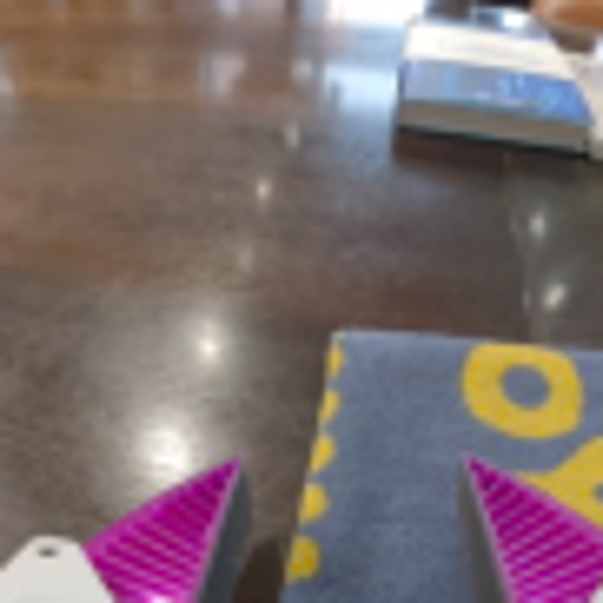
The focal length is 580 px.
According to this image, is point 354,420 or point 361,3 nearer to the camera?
point 354,420

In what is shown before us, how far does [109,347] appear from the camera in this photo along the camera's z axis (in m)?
0.267

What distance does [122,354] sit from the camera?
26.6 cm

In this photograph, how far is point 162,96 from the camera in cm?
46.0

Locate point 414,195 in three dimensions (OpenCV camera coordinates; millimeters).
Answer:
(71, -67, 359)

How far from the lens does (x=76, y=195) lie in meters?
0.356

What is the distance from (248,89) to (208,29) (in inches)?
6.85

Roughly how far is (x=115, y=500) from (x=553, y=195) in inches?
12.76

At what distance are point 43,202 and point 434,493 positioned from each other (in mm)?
295

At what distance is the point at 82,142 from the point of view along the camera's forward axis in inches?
15.89

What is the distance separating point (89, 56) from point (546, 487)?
0.557 meters

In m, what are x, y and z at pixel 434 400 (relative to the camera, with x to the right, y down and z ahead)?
(0.052, 0.041, 0.227)

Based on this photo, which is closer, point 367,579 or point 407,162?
point 367,579

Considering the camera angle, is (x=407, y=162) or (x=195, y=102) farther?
(x=195, y=102)

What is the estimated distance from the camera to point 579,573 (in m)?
0.095

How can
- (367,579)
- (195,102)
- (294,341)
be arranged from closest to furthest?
(367,579), (294,341), (195,102)

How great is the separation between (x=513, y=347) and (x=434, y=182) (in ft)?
0.528

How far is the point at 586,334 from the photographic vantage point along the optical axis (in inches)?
10.82

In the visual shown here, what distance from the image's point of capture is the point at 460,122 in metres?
0.405

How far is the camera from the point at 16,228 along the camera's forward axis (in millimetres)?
329

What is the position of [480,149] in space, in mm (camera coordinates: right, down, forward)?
(132, -112, 405)

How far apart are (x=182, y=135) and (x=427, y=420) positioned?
0.945 ft

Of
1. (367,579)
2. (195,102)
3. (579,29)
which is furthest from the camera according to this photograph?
(579,29)
